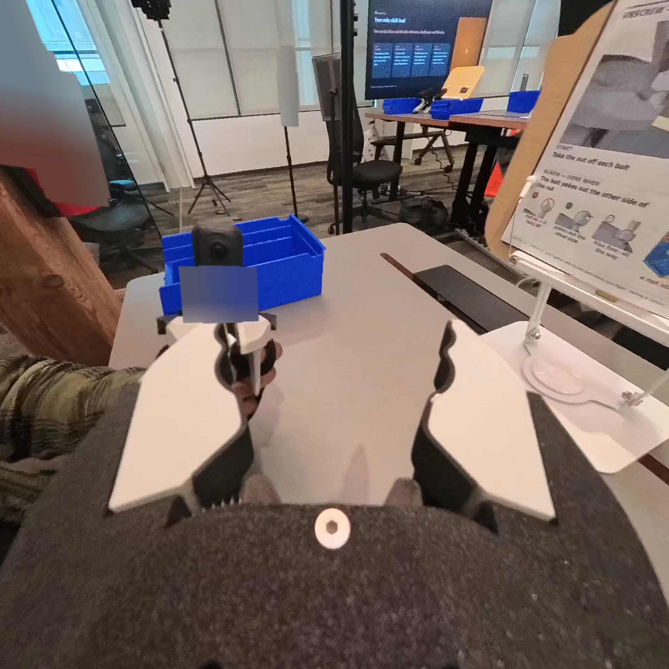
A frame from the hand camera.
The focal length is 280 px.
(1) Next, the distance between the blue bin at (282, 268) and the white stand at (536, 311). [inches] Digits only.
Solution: 15.9
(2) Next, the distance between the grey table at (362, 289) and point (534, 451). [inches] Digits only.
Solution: 21.2
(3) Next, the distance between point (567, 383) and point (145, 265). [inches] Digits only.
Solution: 100.1
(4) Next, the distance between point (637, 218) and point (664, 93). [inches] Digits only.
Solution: 3.7
